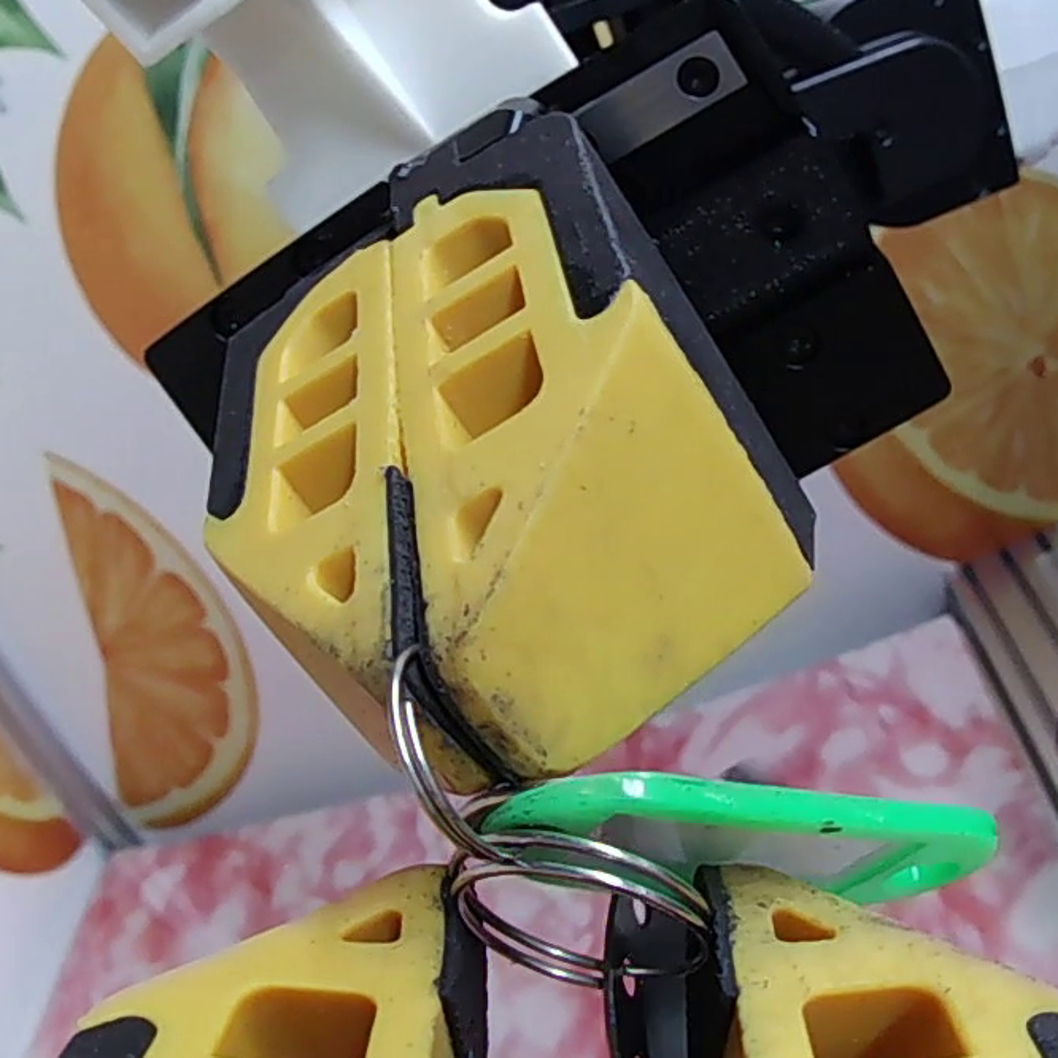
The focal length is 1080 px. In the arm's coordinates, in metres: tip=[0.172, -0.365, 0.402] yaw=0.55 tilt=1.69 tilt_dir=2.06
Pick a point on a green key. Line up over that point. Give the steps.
Green key: at (756, 831)
Where the gripper would land: (528, 876)
Gap right in the picture ≈ 0.022 m
Gap up in the picture ≈ -0.006 m (measured in the arm's xy plane; from this camera angle, the point appears above the landing spot)
Picture right, in the arm's axes = (cos(yaw), sin(yaw)) = (cos(0.55), sin(0.55)) = (0.853, 0.523)
Picture up, in the arm's axes = (-sin(yaw), cos(yaw)) = (-0.523, 0.853)
Move = gap right · picture right + gap up · picture up = 0.022 · (0.853, 0.523) + (-0.006) · (-0.523, 0.853) = (0.022, 0.006) m
Goal = tip + move = (0.172, -0.365) + (0.022, 0.006) = (0.194, -0.359) m
Length of the move = √(0.022² + 0.006²) = 0.023 m
Already lined up (within 0.02 m)? 0.023 ≥ 0.02, so no
